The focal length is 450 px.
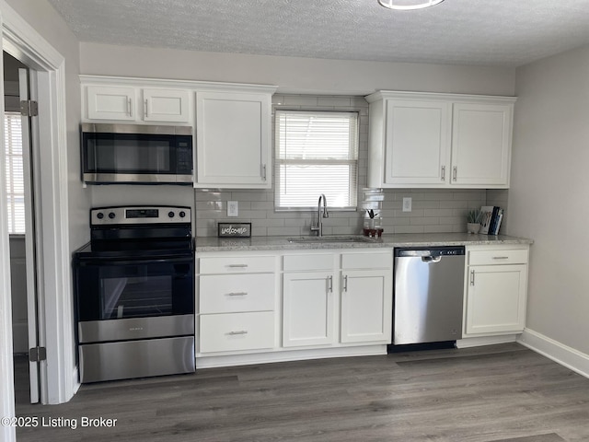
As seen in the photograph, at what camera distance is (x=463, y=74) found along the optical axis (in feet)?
12.4

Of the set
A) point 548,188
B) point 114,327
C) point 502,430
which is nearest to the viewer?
point 502,430

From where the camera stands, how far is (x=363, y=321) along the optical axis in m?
3.40

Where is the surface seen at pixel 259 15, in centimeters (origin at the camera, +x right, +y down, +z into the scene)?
(-20, -122, 264)

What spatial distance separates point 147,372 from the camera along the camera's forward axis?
301 cm

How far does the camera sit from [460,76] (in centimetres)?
376

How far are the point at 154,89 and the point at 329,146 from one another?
152 cm

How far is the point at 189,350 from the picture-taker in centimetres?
309

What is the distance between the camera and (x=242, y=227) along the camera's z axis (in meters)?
3.64

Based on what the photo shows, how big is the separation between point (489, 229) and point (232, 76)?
100 inches

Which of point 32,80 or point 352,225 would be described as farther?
point 352,225

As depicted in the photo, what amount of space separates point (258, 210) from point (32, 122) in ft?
5.81

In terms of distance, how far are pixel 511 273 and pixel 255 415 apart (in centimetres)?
236

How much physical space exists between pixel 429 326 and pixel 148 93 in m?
2.75

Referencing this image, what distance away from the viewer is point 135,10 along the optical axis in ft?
8.46

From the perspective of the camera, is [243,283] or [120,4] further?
[243,283]

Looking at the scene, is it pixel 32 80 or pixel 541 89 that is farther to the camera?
pixel 541 89

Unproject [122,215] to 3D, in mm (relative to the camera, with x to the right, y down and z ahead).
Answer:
(-1303, -45, 3393)

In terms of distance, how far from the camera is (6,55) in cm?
304

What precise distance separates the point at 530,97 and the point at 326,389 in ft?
9.27

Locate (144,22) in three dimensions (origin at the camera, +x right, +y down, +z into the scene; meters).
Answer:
(-0.93, -1.23, 2.77)

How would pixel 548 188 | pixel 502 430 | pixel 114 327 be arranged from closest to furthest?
pixel 502 430 → pixel 114 327 → pixel 548 188

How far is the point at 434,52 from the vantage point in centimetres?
338
